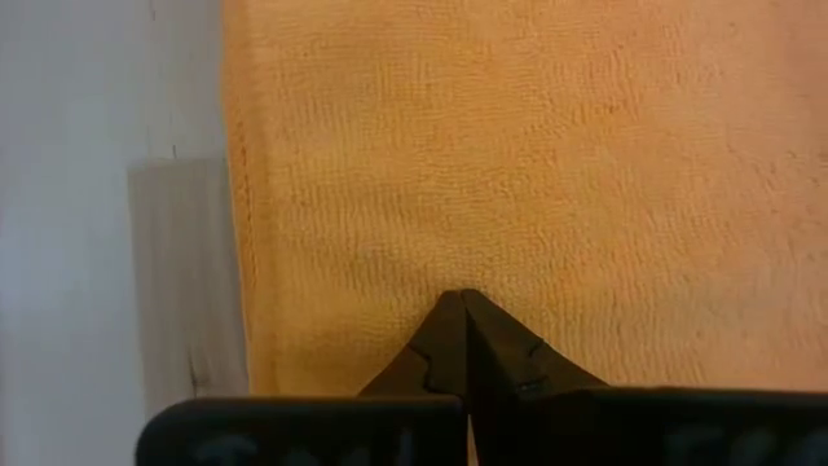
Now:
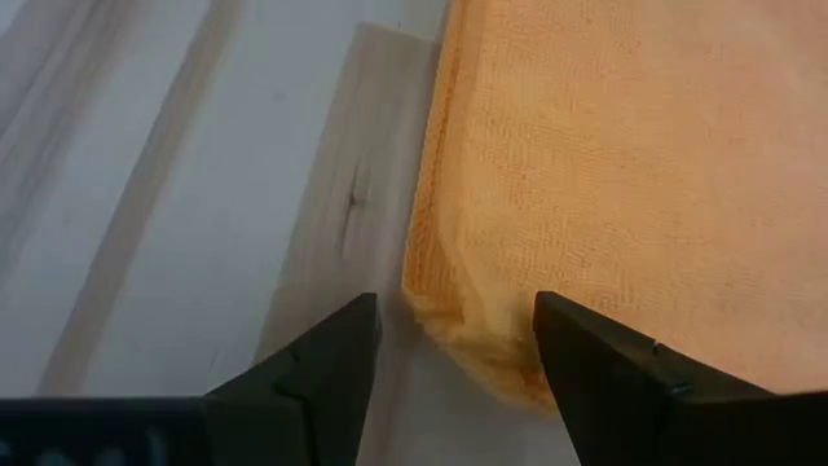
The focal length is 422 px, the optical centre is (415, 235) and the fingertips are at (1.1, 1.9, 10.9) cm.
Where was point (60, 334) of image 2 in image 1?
out of view
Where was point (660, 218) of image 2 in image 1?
[529, 247]
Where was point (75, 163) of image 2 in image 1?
out of view
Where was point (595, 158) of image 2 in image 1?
[438, 200]
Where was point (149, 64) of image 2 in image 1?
out of view
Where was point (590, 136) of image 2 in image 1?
[426, 177]
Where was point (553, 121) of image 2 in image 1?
[375, 176]
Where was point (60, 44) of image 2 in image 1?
out of view
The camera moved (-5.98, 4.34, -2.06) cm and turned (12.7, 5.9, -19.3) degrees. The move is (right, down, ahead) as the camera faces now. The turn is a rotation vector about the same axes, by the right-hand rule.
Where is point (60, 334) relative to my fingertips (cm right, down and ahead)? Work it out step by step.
In image 1: out of view, so can't triangulate
Depth by eye ~ 9.4 cm
Right of the camera = (x - centre x) * depth / focal length = (60 - 415) * 9.4 / 422 = -7.9 cm
Down from the camera = (y - centre y) * depth / focal length = (334 - 235) * 9.4 / 422 = 2.2 cm
Offset = (right, down, depth) - fingertips = (-7.9, 2.2, 9.4) - (1.1, 1.9, 10.9) = (-9.0, 0.3, -1.5) cm
Between the fingers? no
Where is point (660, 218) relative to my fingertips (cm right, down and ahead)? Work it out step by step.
In image 1: (529, 247)
Lens distortion: small
Without the rotation = (529, 247) rotated by (-12.7, -5.9, 19.3) degrees = (461, 371)
Parallax in x = 461 - 660 = -199 px
Pixels from centre = 461 - 415 = 46 px
Depth = (focal length * move right - pixels from centre * move ahead) / parallax = (422 * (-5.98) - 46 * (-2.06)) / (-199) = (-2523.56 - (-94.76)) / (-199) = -2428.8 / (-199) = 12.2 cm
Right of the camera = (x - centre x) * depth / focal length = (660 - 415) * 12.2 / 422 = 7.1 cm
Down from the camera = (y - centre y) * depth / focal length = (218 - 235) * 12.2 / 422 = -0.5 cm
Offset = (right, down, depth) - fingertips = (7.1, -0.5, 12.2) - (1.1, 1.9, 10.9) = (6.0, -2.4, 1.3) cm
Between the fingers? no
